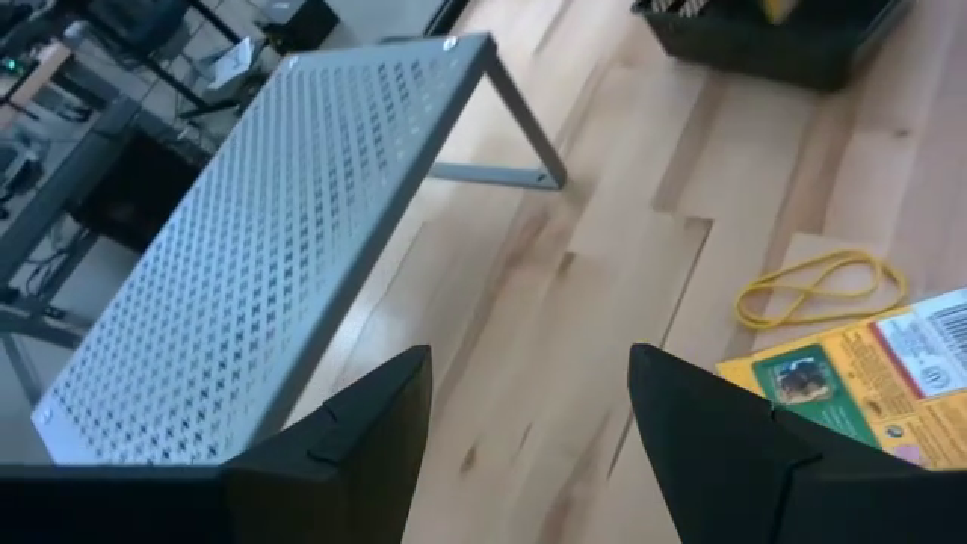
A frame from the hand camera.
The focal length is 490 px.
Question: Relative to the box near (871, 377), is steering to the right a move toward or away from it?
Answer: Toward.

Question: If this photo were printed and then turned round through a half circle, which side would the perforated stand near (183, 378) be on, left or right?
Answer: Right.

